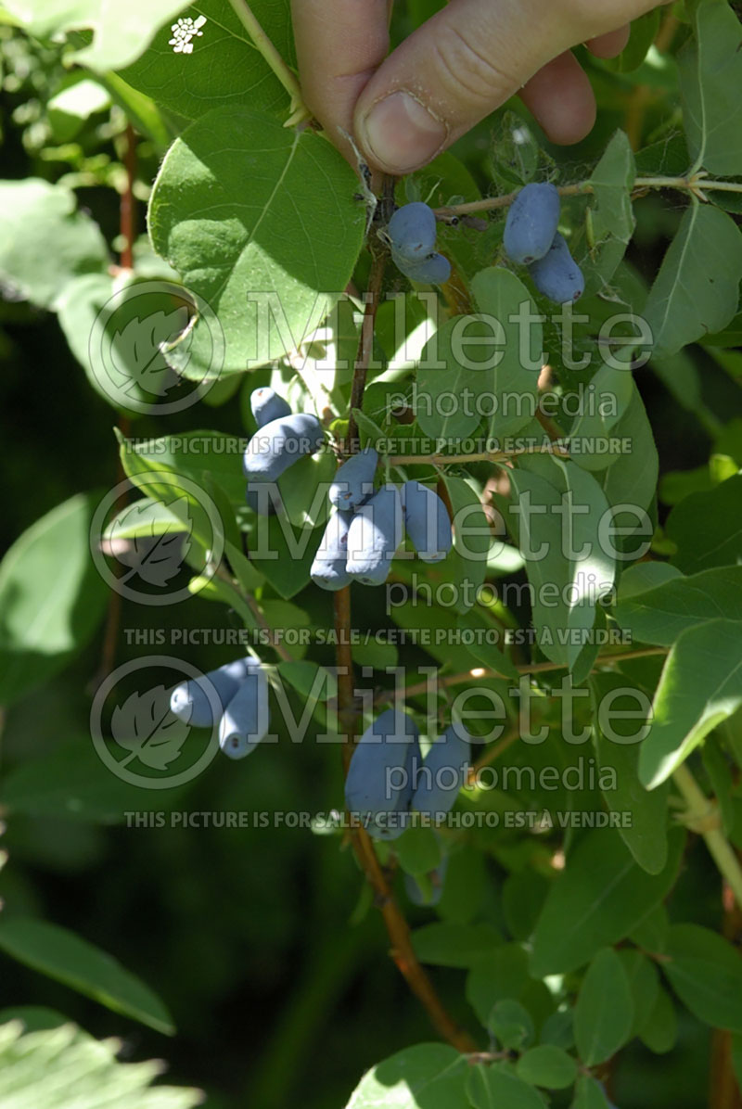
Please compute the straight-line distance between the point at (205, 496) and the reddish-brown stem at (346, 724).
5.1 cm.
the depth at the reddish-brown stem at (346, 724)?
32.4 cm.
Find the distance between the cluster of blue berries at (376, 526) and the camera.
28.3 cm.
